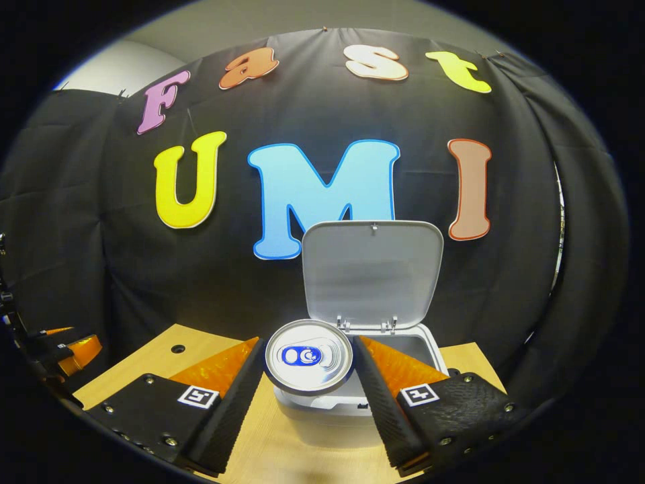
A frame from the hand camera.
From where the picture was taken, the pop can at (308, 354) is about 11.1 cm away.
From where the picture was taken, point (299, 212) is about 47.3 cm away.
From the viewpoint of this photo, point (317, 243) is 27.9 cm away.
